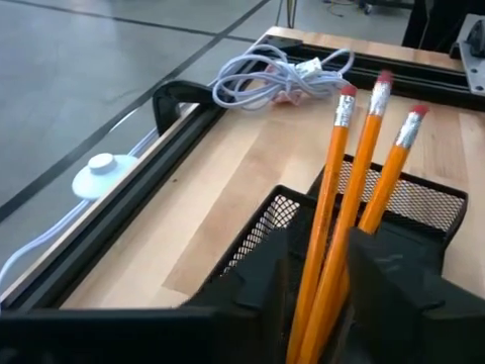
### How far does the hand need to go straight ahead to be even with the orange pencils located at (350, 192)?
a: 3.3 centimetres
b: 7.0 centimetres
a: 3.3 centimetres

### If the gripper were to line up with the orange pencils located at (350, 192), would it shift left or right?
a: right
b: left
a: right

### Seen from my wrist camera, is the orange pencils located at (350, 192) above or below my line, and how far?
up: 0.5 centimetres

